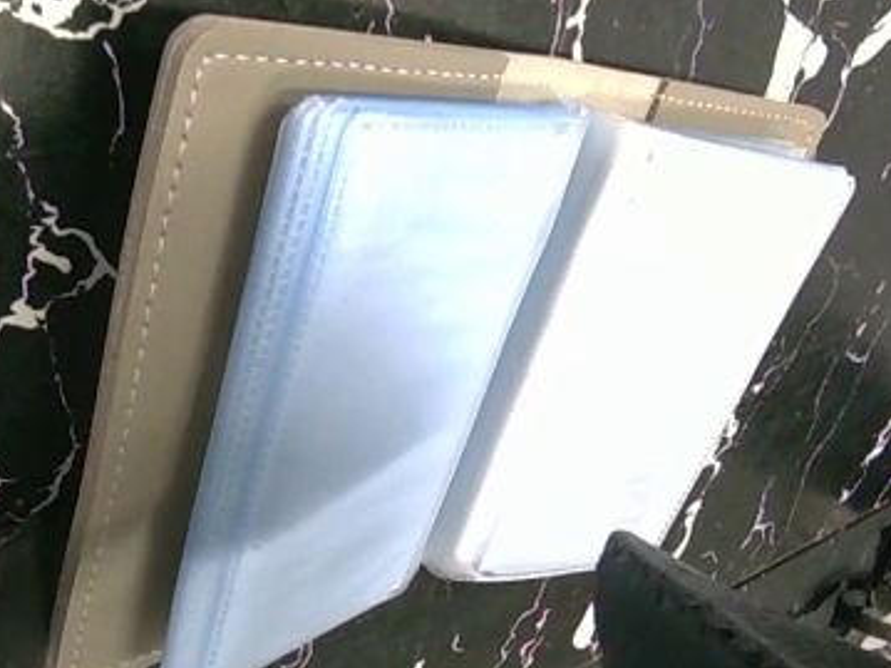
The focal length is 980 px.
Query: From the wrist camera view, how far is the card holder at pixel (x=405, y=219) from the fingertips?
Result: 5.2 cm
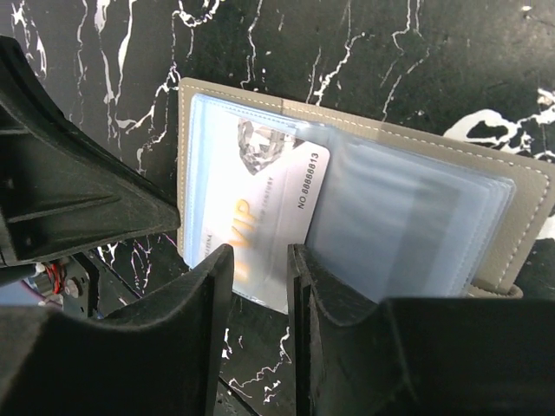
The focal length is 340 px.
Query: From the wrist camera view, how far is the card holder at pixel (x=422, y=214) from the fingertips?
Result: 6.9 cm
